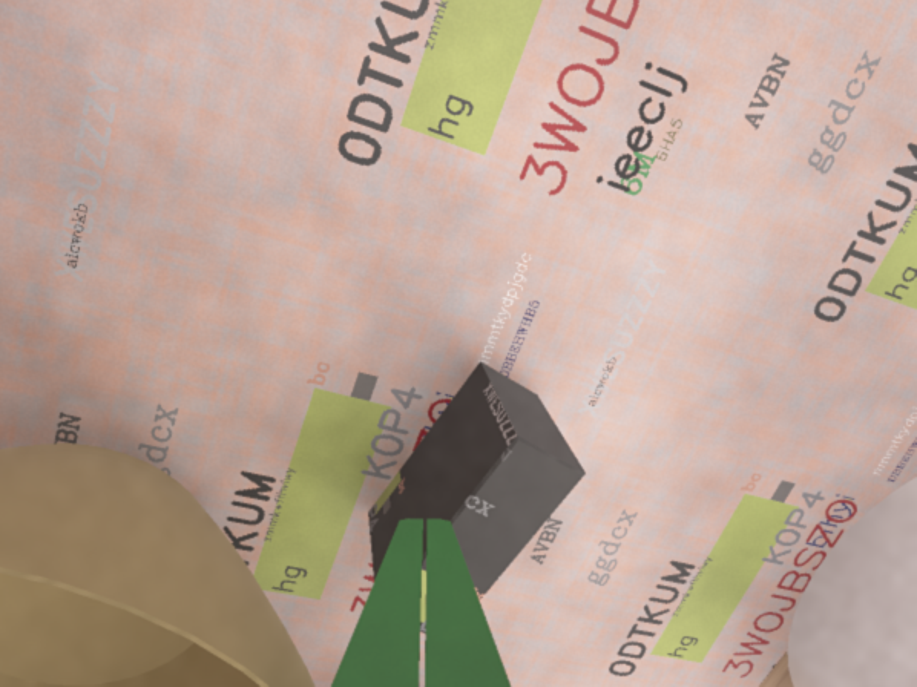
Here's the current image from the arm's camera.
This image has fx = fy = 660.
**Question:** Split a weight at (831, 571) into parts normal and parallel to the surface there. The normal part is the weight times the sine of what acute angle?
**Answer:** 4 deg

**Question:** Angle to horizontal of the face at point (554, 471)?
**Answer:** 1 deg

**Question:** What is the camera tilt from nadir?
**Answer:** 26 deg

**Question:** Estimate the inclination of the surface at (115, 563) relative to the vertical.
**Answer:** 15 deg

